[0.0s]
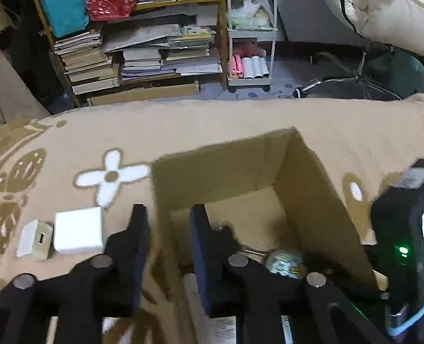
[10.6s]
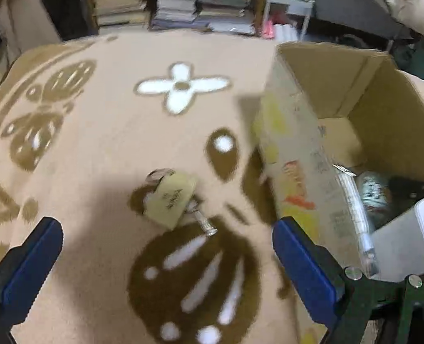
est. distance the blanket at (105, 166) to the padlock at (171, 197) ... 8 cm
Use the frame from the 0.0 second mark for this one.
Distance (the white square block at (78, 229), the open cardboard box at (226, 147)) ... 19 cm
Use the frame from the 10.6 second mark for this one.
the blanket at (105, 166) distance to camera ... 24 cm
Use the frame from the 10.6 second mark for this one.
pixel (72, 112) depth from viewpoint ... 27 cm
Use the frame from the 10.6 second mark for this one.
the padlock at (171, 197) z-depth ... 22 cm
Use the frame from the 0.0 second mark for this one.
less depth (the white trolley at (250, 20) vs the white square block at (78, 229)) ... the white square block
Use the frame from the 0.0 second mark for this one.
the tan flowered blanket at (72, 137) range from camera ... 39 cm
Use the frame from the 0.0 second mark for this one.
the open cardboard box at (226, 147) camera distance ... 23 cm
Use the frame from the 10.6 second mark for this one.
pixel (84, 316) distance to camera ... 17 cm
